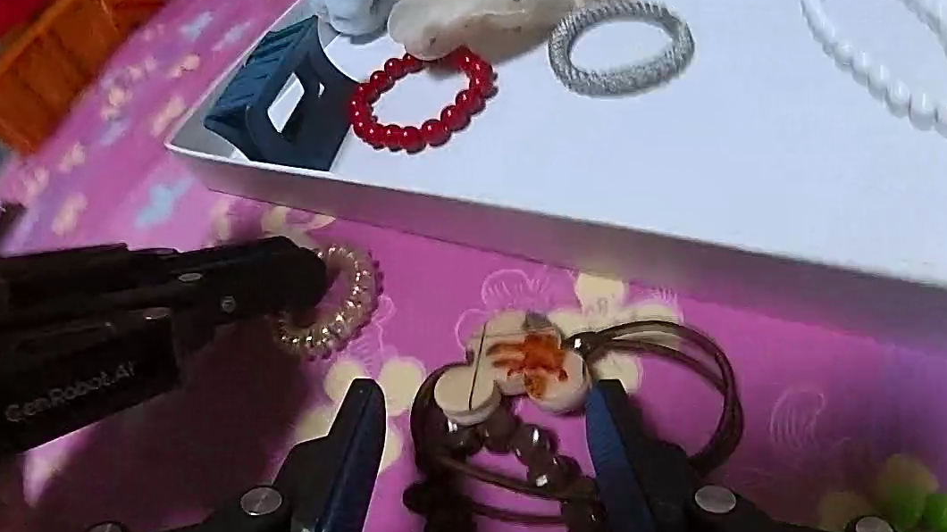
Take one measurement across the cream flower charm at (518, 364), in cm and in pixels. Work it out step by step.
Real size ~ 3.4 cm
Edges: (443, 373), (581, 357)
Size in pixels = sqrt((581 - 443)**2 + (373 - 357)**2) = 139 px
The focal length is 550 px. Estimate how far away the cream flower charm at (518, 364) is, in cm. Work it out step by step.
Distance = focal length * real size / size in pixels = 550 * 3.4 / 139 = 13.5 cm
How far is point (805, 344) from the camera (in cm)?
11.5
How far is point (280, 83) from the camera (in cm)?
19.7
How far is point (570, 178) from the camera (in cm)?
17.0
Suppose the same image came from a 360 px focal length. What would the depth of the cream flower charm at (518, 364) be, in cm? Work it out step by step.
Distance = focal length * real size / size in pixels = 360 * 3.4 / 139 = 8.8 cm
